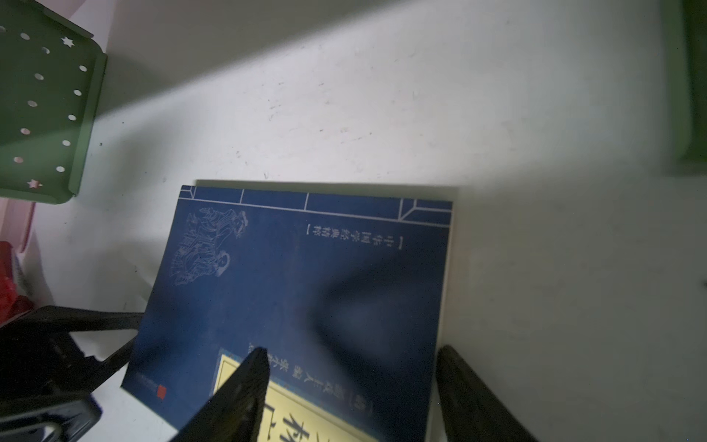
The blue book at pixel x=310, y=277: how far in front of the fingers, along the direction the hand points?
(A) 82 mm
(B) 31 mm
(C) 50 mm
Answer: (B)
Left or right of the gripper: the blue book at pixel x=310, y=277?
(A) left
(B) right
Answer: (A)
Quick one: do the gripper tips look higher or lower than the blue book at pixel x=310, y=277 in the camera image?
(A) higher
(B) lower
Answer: (B)
